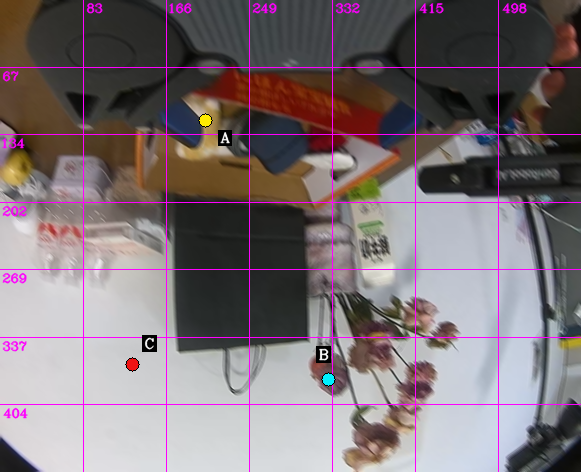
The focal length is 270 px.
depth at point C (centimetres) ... 40.7
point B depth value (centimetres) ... 37.5
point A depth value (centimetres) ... 27.9
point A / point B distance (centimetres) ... 41.8
